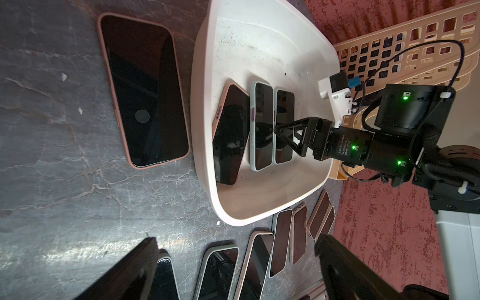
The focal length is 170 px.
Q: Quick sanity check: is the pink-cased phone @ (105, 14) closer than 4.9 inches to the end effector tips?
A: no
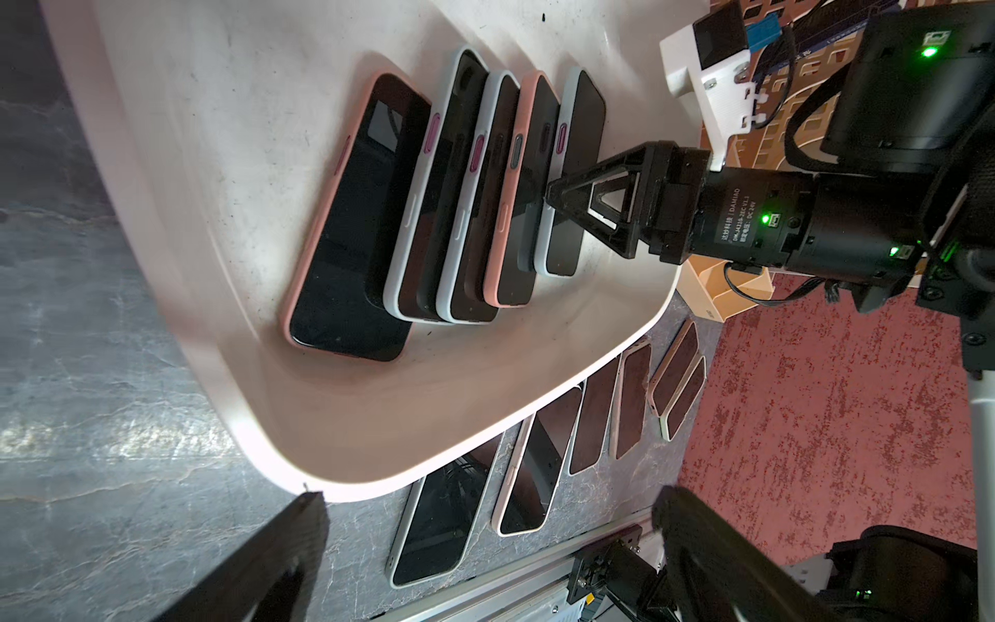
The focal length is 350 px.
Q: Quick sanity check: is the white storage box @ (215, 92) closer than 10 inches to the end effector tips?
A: yes
